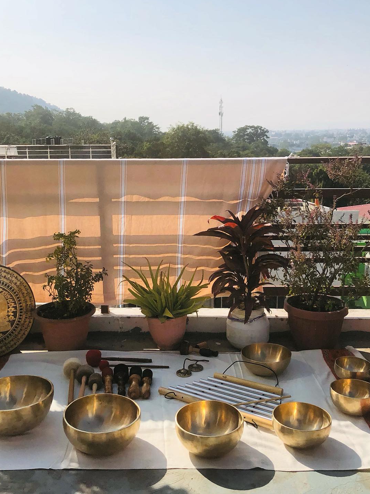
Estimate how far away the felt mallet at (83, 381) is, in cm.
269.7
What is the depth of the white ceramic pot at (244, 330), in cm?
321.1
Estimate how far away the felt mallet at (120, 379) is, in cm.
267.0
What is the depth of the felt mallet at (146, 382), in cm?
262.9
